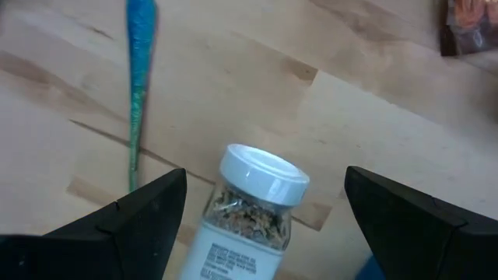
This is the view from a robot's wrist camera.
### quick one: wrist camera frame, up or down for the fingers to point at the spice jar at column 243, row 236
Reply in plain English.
The answer is down.

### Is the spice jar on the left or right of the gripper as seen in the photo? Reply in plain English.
It's left for the spice jar.

